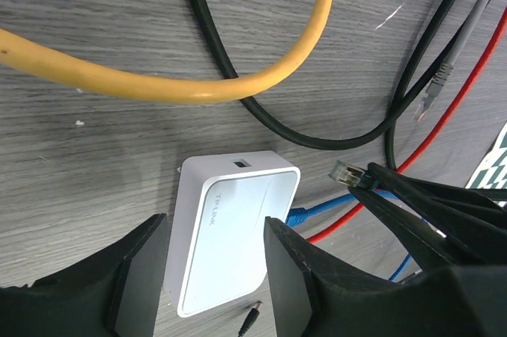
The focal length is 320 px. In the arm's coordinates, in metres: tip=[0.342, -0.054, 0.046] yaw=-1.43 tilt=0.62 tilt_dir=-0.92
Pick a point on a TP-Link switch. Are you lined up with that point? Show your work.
TP-Link switch: pixel (236, 201)
Spot straight below the gripper: (199, 205)
Gap right in the picture: about 0.021 m
Gap up in the picture: about -0.006 m
Picture right, in the arm's axes = (cos(yaw), sin(yaw)) = (cos(-1.43), sin(-1.43)) = (0.140, -0.990)
Picture up, in the arm's axes = (-sin(yaw), cos(yaw)) = (0.990, 0.140)
Move = gap right * picture right + gap up * picture up = 0.021 * (0.140, -0.990) + (-0.006) * (0.990, 0.140) = (-0.003, -0.022) m
New position = tip + move = (0.342, -0.054) + (-0.003, -0.022) = (0.339, -0.076) m
Distance to move = sqrt((-0.003)^2 + (-0.022)^2) = 0.022 m
Lined up (within 0.02 m)? 0.022 >= 0.02, so no
